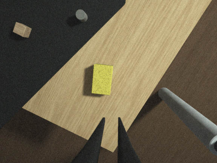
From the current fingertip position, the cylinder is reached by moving 9.6cm left, 16.2cm up and 29.3cm forward.
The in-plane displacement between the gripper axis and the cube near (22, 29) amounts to 26.7cm left and 12.4cm up.
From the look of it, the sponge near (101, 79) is 44.4cm from the camera.
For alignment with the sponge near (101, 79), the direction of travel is left.
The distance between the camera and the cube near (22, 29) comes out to 41.3cm.
